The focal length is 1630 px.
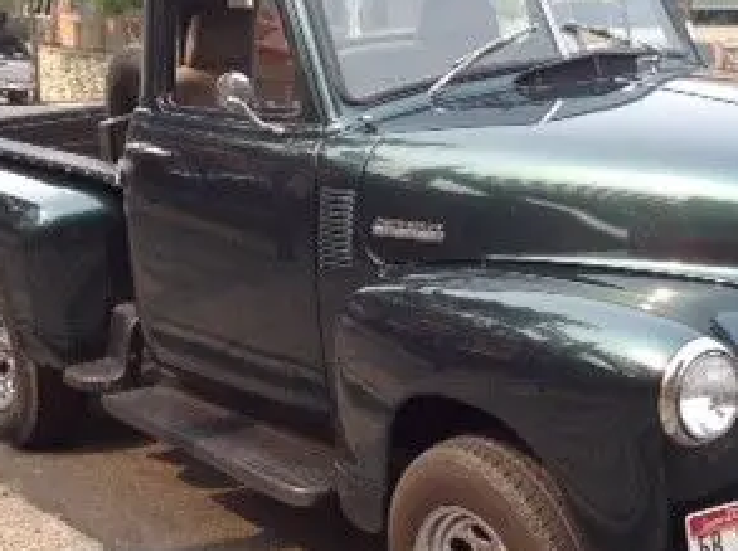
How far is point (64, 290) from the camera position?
19.9ft

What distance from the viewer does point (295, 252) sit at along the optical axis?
185 inches

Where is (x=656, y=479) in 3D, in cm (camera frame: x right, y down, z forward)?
(60, 43, 338)

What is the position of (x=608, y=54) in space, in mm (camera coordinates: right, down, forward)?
(718, -667, 4861)

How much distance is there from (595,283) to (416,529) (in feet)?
2.51

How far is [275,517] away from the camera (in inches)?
226

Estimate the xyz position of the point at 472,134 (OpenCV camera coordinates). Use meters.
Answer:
(0.28, -0.38, 4.35)

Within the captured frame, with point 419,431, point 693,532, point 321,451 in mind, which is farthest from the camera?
point 321,451

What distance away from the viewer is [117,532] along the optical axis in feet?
18.8

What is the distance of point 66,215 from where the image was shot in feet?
20.0

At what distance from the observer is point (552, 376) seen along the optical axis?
3.53 m

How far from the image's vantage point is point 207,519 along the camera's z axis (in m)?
5.78

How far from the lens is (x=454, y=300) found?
390cm

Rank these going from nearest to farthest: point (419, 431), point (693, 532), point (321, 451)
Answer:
point (693, 532) < point (419, 431) < point (321, 451)

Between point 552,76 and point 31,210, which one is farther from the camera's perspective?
point 31,210

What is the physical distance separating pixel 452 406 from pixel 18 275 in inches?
104

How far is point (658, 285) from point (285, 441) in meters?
1.70

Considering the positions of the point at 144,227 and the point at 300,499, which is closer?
the point at 300,499

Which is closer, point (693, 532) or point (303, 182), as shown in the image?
point (693, 532)

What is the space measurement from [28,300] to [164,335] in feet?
2.65

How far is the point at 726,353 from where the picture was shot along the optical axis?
11.1ft

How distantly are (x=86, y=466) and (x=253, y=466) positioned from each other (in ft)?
6.12

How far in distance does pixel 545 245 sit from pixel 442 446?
22.2 inches
